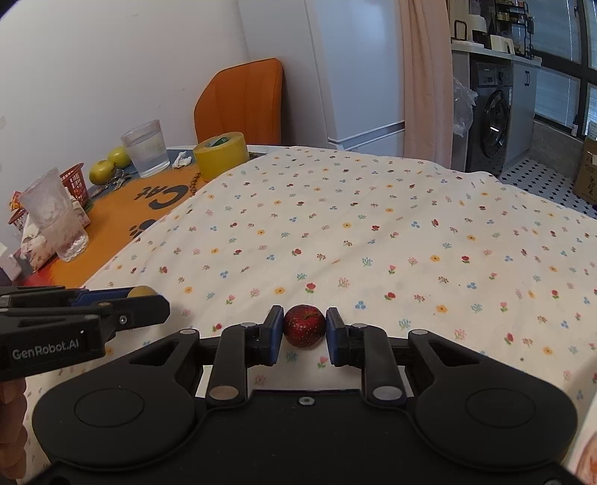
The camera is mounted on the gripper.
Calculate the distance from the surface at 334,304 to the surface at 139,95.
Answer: 45.2in
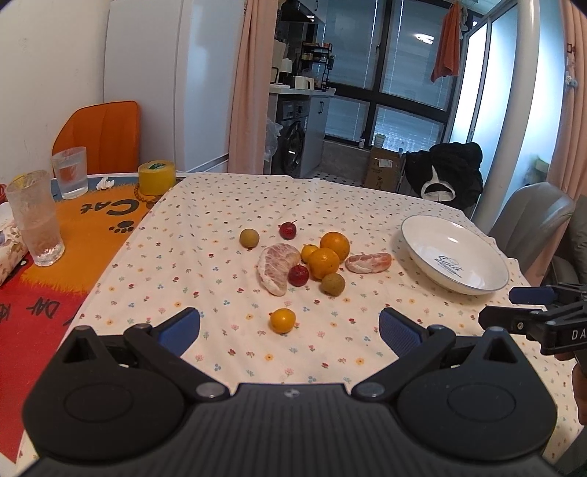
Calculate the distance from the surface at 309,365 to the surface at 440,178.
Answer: 49.8in
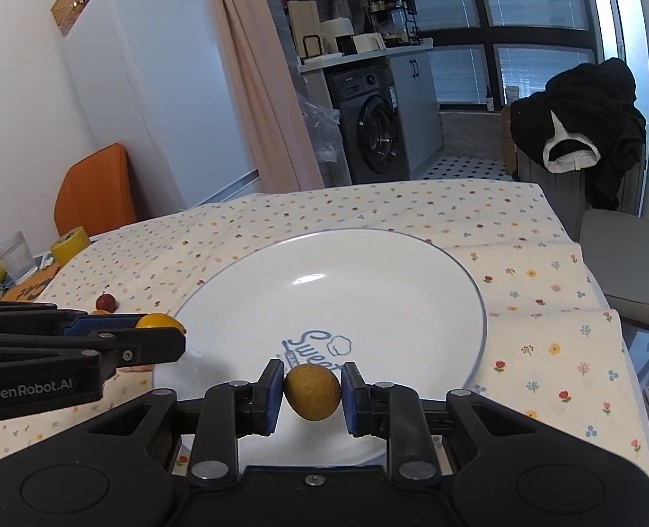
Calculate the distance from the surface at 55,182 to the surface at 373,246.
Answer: 55.8in
